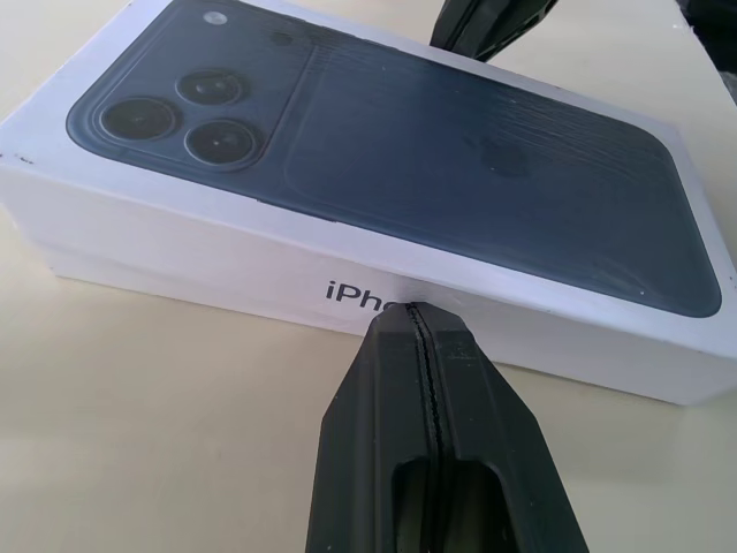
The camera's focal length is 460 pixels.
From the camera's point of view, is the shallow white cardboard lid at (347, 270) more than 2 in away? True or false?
True

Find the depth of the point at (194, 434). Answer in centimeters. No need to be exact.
That's 11 cm.

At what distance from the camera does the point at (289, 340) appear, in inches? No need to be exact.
Approximately 5 in.

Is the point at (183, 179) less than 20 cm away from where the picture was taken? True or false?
True

